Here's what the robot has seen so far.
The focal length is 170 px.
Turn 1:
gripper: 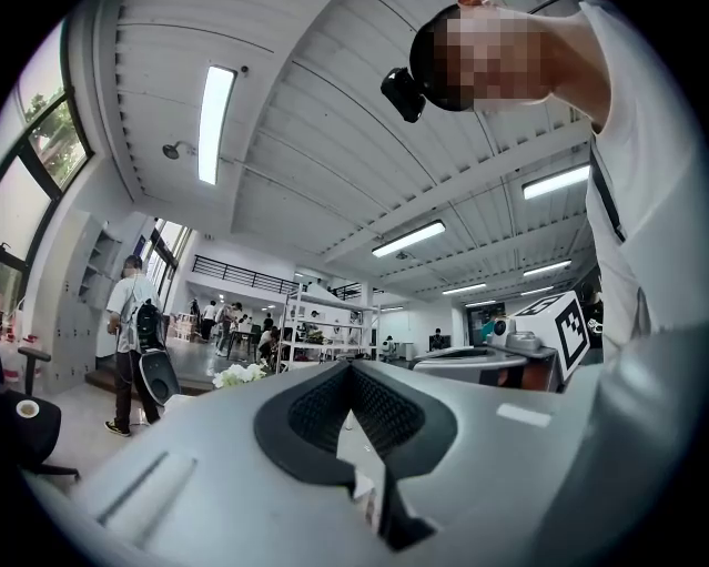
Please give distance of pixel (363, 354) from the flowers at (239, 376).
roughly 3.41 m

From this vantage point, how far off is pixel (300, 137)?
roughly 1.25 m

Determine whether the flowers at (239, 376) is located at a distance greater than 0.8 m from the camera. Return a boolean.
false

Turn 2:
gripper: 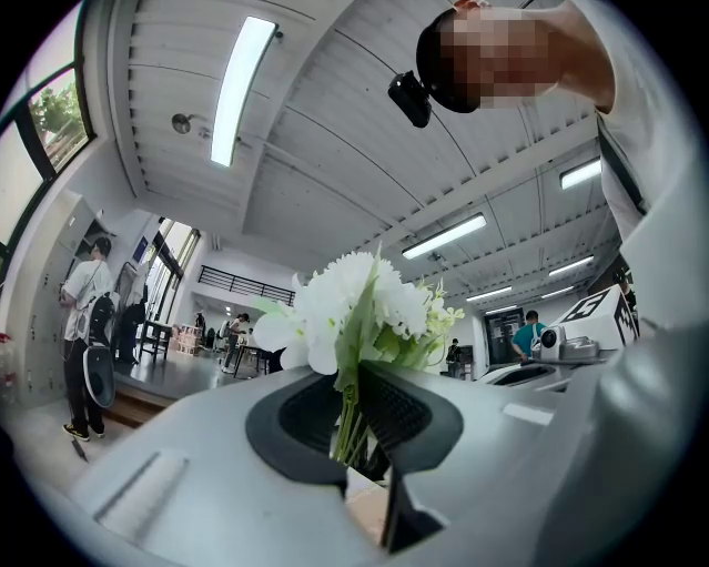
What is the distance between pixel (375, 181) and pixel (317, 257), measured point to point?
roughly 1.89 m

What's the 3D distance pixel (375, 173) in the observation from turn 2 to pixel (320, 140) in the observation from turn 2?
roughly 0.66 m

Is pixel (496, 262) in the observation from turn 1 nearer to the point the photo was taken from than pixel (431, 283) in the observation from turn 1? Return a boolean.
true

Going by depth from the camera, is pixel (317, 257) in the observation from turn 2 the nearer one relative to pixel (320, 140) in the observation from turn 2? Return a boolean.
false

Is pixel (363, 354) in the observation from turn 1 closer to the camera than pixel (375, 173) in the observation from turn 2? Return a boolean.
false

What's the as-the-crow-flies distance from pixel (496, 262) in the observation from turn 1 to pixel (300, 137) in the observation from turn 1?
roughly 4.72 m

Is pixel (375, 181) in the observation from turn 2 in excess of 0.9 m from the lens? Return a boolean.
true

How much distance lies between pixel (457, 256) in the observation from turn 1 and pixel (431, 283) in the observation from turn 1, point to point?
roughly 1.63 m

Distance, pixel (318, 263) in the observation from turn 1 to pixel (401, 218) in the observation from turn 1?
roughly 2.12 m

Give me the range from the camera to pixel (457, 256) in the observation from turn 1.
roughly 3.30 m

